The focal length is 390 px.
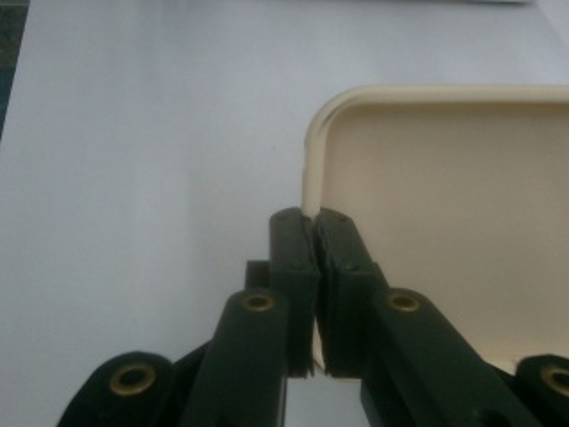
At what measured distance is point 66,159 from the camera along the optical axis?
0.196m

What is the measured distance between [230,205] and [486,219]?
0.128m

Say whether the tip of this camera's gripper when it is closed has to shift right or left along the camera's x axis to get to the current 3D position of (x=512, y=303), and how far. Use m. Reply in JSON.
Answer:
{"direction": "right", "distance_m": 0.059}

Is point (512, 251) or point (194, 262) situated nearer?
point (512, 251)

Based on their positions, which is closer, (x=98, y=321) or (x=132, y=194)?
(x=98, y=321)

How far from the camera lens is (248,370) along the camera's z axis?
54 mm

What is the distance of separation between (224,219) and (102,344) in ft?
0.258

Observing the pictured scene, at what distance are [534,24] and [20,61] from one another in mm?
366

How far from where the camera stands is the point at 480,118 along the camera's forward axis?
0.097m

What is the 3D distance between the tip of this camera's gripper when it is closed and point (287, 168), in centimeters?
10.7

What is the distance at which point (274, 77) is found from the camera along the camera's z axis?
0.796 ft

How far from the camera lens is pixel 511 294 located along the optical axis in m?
0.108

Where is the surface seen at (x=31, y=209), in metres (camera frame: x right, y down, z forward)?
(-0.123, -0.002, 0.182)

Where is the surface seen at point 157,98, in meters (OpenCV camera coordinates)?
(-0.074, -0.067, 0.222)

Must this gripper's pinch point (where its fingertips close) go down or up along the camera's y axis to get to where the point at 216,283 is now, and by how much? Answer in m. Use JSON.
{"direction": "down", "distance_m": 0.026}

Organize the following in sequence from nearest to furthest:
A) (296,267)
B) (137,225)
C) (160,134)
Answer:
(296,267) → (137,225) → (160,134)

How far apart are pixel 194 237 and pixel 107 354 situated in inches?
2.51

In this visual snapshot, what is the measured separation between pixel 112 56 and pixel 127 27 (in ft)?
0.085

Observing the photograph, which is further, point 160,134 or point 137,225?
point 160,134

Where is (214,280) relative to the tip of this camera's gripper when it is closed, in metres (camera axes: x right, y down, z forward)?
(-0.038, 0.025, 0.069)

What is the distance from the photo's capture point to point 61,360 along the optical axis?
15.7 cm

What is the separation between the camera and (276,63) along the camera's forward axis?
248 mm

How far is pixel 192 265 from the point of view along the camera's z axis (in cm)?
18.3

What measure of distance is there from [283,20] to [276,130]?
96mm

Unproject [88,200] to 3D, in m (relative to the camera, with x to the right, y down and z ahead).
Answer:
(-0.098, -0.007, 0.189)

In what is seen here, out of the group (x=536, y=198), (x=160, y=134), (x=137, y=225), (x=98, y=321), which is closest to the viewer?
(x=536, y=198)

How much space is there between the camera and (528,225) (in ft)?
0.330
